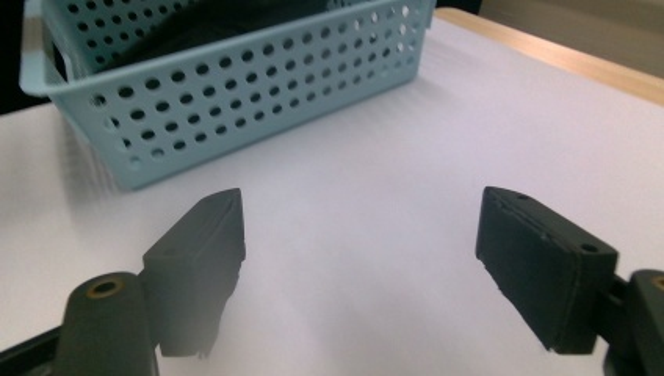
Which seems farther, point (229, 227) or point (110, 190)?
point (110, 190)

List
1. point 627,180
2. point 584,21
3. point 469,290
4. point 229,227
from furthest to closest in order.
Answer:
point 584,21
point 627,180
point 469,290
point 229,227

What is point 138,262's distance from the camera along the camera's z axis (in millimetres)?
198

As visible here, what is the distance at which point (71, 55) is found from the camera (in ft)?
0.943

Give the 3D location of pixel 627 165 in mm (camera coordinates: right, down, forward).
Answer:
(203, -15, 232)

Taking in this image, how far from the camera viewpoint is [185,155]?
0.241 meters

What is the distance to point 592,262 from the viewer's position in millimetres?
65

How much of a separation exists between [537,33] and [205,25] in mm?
1407

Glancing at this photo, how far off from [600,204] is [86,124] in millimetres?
311

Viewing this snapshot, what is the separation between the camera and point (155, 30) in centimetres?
34.5

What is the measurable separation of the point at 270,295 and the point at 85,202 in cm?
15.5

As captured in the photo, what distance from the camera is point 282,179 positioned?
241mm

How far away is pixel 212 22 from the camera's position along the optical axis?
363 mm

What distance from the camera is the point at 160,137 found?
22.1cm

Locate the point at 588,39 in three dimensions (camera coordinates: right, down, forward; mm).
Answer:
(910, -524, 1198)

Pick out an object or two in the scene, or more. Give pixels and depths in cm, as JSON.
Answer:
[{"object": "basket", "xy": [235, 101], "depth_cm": 23.9}]

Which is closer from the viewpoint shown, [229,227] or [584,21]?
[229,227]

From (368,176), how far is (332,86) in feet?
0.273
